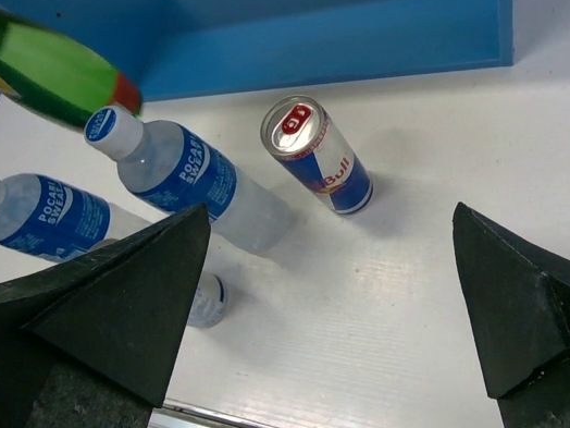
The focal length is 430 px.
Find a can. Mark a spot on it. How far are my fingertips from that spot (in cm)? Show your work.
Where the fingertips would meet: pixel (328, 217), depth ≈ 14.9 cm
Can: pixel (299, 134), depth ≈ 31.1 cm
Ahead = object depth - fingertip depth = 31.1 - 14.9 = 16.2 cm
Right of the fingertips ≈ -2.7 cm
Down from the fingertips ≈ -4.0 cm
Distance = √(ahead² + right² + down²) = √(16.2² + (-2.7)² + (-4.0)²) = 16.9 cm
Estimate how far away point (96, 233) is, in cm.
37.5
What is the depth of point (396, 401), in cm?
33.2
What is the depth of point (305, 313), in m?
0.388
